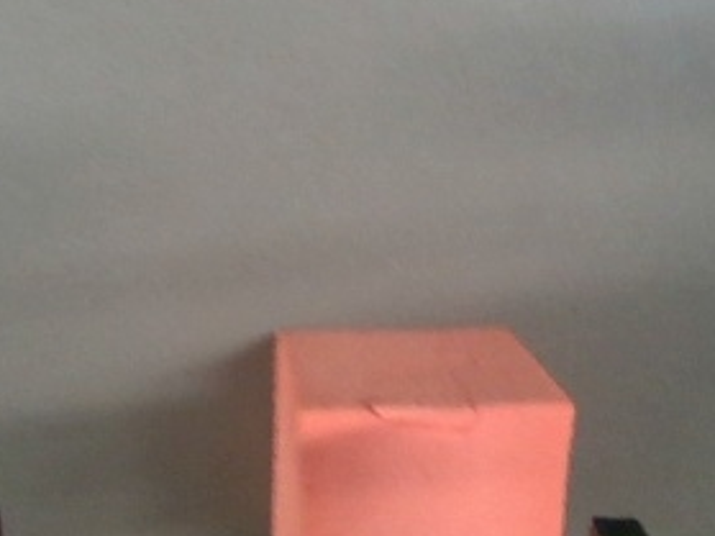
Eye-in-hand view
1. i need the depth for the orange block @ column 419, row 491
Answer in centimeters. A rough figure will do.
21 cm
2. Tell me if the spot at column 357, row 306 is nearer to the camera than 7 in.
no
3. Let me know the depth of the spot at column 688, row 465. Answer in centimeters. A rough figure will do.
29 cm
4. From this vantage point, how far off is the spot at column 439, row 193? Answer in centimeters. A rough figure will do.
26 cm
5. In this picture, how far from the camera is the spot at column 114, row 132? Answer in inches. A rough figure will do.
10 in
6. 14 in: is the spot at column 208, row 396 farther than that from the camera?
no
